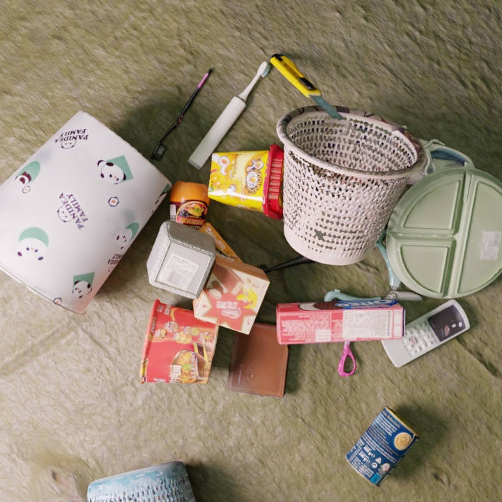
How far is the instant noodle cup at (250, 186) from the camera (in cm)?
106.4
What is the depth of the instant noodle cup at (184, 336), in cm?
103.8
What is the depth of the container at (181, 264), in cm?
98.0
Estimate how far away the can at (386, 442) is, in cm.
105.4
